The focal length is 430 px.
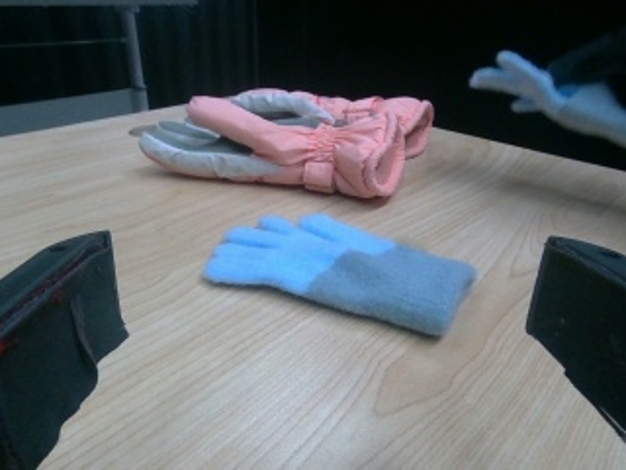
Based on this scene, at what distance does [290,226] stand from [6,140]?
0.353m

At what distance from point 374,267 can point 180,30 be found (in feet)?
7.031

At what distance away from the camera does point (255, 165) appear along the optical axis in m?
0.321

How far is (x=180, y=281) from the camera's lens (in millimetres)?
222

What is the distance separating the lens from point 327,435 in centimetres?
14.8

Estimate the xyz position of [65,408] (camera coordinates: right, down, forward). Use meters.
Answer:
(-0.043, 0.030, 0.071)

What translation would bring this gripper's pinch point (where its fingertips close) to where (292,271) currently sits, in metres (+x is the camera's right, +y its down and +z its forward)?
(-0.012, 0.011, 0.101)

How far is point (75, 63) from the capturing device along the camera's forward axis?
1823 millimetres

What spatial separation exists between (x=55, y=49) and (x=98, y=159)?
1823mm

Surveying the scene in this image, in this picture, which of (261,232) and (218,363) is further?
(261,232)

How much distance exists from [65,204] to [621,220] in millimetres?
392

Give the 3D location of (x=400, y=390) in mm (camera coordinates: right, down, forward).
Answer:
(34, 61, 168)

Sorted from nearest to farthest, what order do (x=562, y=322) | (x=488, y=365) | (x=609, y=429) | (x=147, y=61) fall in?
1. (x=562, y=322)
2. (x=609, y=429)
3. (x=488, y=365)
4. (x=147, y=61)

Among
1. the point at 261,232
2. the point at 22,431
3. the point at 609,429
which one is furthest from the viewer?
the point at 261,232

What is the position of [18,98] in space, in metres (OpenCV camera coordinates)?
(-1.286, -0.595, 1.758)

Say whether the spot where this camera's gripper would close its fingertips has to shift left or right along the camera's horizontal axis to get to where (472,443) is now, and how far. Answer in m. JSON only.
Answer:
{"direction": "right", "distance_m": 0.053}

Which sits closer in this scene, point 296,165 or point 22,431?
point 22,431

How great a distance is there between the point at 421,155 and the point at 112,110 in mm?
1589

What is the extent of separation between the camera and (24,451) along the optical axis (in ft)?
0.198

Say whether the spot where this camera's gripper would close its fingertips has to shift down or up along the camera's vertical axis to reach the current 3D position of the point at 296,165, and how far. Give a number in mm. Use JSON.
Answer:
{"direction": "up", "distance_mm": 59}

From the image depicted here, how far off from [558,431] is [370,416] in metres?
0.066

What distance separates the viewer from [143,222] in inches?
10.90

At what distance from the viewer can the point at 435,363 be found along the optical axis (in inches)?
7.15

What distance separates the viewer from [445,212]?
0.308 m

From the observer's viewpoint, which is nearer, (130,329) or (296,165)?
(130,329)

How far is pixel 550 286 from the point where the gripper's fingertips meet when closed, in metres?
0.053

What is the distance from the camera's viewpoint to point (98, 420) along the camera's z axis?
0.147 m
